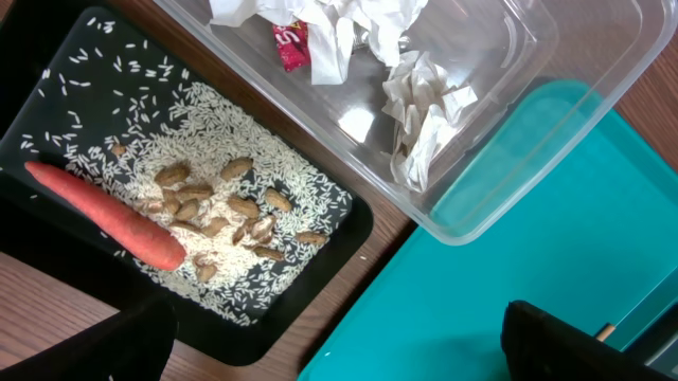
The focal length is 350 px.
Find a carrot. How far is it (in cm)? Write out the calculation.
Position in the image: (144, 238)
Opposite edges: (97, 223), (114, 197)
Apparent size = sqrt((114 - 97)^2 + (223 - 197)^2) = 31 px
Real size ≈ 2.3 cm
Depth = focal length * real size / apparent size = 350 * 2.3 / 31 = 26.0 cm
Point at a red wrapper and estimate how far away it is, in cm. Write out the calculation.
Position in the image: (290, 35)
Opposite edges: (290, 26), (297, 68)
Apparent size = sqrt((297 - 290)^2 + (68 - 26)^2) = 43 px
Real size ≈ 2.6 cm
Depth = focal length * real size / apparent size = 350 * 2.6 / 43 = 21.2 cm
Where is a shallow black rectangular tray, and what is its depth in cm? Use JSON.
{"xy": [67, 254], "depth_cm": 27.1}
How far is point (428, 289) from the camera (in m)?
0.34
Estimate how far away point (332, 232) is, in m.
0.31
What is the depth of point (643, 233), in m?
0.36
